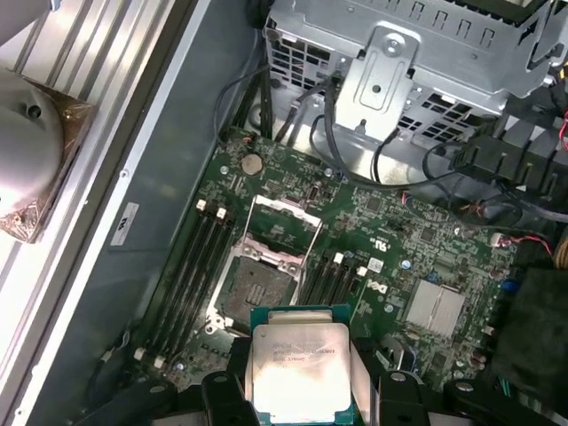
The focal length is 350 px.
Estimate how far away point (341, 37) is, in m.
0.267
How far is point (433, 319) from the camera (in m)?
0.319
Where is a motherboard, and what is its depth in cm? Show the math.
Location: (279, 231)
Opposite edges: (176, 244), (483, 368)
Apparent size = √((483 − 176)² + (368 − 244)²) = 331 px
Actual size ≈ 30.9 cm
Distance from the camera = focal length × actual size ÷ apparent size = 350 × 30.9 ÷ 331 = 32.7 cm
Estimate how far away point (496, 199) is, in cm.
31.6
